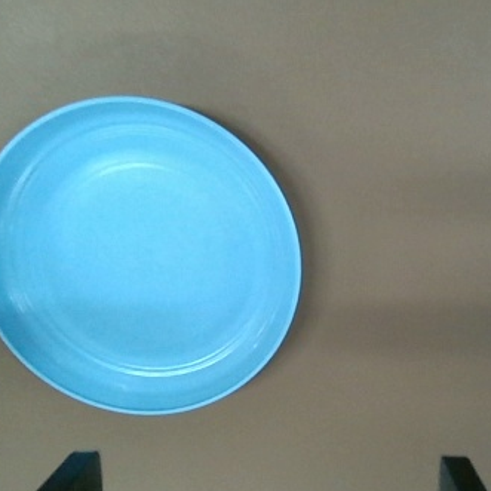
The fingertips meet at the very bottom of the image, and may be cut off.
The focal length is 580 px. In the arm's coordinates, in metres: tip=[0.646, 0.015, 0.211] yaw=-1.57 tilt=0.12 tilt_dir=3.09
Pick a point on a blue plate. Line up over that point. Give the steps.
Blue plate: pixel (137, 249)
Spot straight below the gripper: (294, 284)
Error right in the picture ≈ -0.099 m
Error up in the picture ≈ 0.019 m
Picture right, in the arm's axes = (cos(yaw), sin(yaw)) = (cos(-1.57), sin(-1.57)) = (0.001, -1.000)
Picture up, in the arm's axes = (-sin(yaw), cos(yaw)) = (1.000, 0.001)
Move = error right × picture right + error up × picture up = -0.099 × (0.001, -1.000) + 0.019 × (1.000, 0.001) = (0.019, 0.099) m
New position = tip + move = (0.646, 0.015) + (0.019, 0.099) = (0.665, 0.114) m
Length of the move = √(0.019² + 0.099²) = 0.101 m
Lined up to begin with (within 0.02 m)? 0.101 ≥ 0.02, so no
